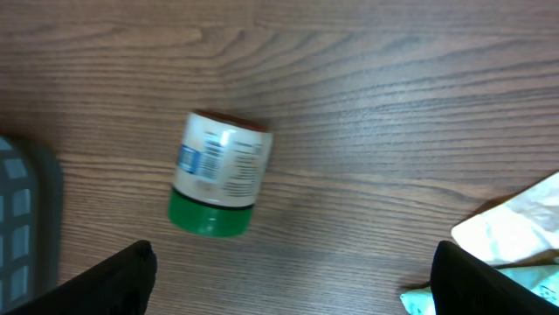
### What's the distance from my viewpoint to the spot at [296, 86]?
Somewhere near 0.25 m.

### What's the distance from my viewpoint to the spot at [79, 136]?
Somewhere near 0.28 m.

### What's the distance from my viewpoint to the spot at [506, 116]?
Somewhere near 0.23 m.

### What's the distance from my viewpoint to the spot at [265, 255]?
Somewhere near 0.26 m.

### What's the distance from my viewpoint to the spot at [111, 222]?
Somewhere near 0.28 m.

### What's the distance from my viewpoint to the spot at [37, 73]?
Somewhere near 0.27 m.

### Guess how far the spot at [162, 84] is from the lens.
I'd say 0.26 m.

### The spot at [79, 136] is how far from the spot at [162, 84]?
About 0.10 m, straight-line.

